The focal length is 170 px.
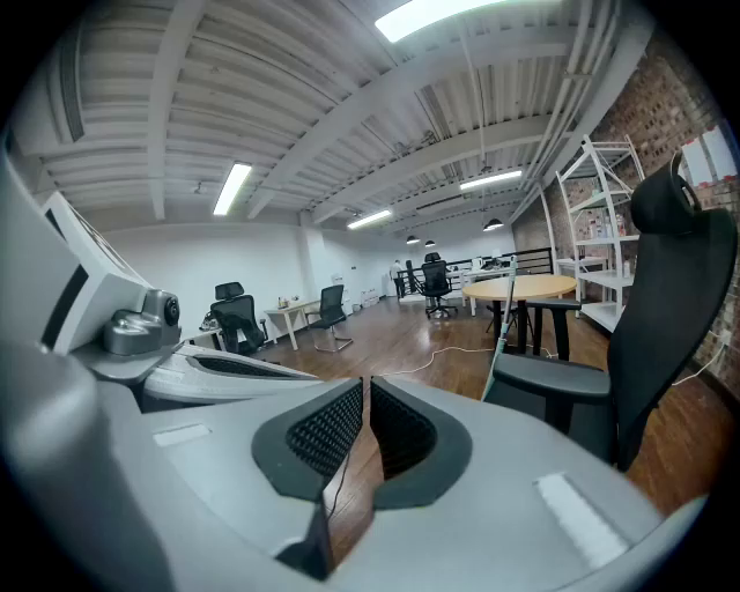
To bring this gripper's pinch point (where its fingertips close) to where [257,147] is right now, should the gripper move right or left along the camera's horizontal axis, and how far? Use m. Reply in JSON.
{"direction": "left", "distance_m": 1.498}

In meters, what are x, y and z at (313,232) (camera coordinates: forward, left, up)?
(4.353, 1.448, 1.588)

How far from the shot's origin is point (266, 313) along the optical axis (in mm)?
3422

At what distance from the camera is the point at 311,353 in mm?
2720

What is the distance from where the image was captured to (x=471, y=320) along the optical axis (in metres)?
2.71

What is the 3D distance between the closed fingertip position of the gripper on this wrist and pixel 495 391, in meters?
0.81

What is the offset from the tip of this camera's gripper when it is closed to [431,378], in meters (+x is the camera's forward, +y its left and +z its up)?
(1.431, -0.609, -0.766)

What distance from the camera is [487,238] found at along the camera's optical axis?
515.4 centimetres

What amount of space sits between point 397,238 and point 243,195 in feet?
20.09

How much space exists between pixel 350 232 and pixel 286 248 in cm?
250.3

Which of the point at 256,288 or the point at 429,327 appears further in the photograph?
the point at 256,288

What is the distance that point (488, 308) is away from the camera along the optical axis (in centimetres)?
194.7

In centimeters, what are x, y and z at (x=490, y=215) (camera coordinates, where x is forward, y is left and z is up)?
(509.0, -422.1, 270.7)

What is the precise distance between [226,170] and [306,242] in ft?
8.05

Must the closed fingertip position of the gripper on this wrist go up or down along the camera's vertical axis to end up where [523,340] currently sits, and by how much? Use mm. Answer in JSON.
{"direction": "down", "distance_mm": 332}

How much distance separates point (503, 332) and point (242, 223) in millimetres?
4309

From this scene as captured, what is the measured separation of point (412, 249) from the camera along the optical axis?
662.4 centimetres

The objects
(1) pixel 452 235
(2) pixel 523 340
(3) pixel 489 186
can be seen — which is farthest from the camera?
(1) pixel 452 235

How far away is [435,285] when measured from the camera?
363.1cm

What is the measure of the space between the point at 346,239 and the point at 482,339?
4.82 m

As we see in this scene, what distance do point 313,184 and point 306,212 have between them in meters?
1.22

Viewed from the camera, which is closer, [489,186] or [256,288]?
[256,288]

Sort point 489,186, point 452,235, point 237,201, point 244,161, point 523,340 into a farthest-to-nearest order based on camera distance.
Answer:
point 452,235 → point 489,186 → point 237,201 → point 244,161 → point 523,340

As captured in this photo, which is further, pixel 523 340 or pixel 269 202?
pixel 269 202

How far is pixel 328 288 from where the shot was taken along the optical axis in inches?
100.14

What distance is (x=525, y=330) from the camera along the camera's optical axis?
1122 mm

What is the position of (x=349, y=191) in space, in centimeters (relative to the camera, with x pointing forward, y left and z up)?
(340.2, 41.1, 216.7)
